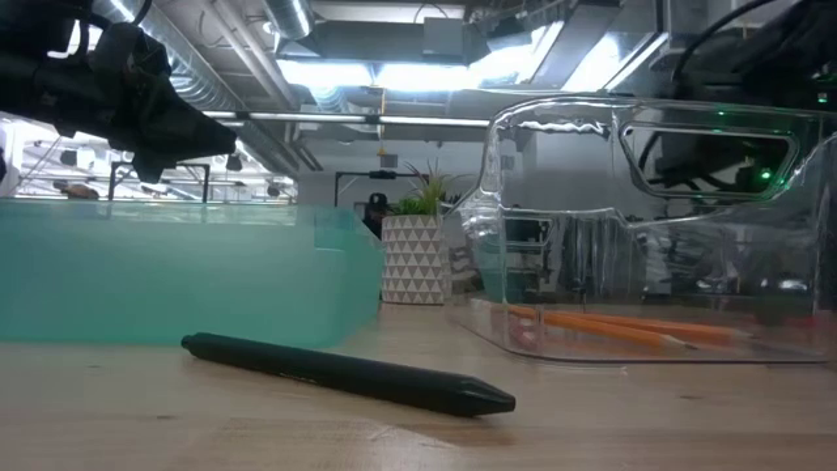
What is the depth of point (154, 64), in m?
0.421
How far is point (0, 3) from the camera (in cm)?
34.8
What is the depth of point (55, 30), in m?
0.370
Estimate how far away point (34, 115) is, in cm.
37.0
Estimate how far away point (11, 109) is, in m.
0.365
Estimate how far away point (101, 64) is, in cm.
31.2
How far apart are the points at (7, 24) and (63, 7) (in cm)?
4.4
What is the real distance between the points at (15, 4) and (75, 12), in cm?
4.3
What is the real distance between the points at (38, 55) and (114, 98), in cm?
10.5
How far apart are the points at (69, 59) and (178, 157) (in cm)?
11.3
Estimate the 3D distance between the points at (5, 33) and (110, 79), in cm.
14.9
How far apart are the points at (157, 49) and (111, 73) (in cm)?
11.2
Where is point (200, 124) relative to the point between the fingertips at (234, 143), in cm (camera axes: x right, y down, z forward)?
-2.0, -1.1, -2.7
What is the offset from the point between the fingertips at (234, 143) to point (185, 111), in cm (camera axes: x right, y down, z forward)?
-3.4, -2.3, -3.0
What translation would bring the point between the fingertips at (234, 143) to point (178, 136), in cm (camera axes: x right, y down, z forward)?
-3.5, 0.2, -3.9
